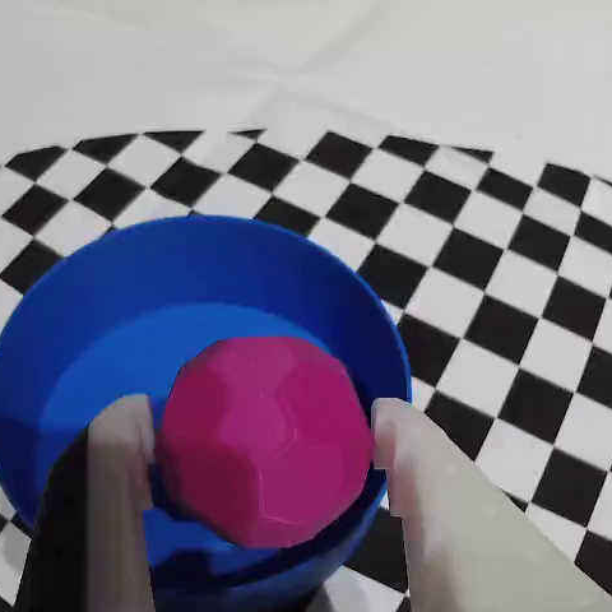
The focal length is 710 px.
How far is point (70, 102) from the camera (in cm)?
27.4
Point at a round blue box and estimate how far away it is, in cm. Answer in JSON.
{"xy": [80, 307], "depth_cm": 19.1}
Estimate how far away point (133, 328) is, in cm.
20.9
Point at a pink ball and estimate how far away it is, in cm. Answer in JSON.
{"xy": [267, 440], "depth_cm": 10.8}
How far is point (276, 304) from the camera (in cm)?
20.9
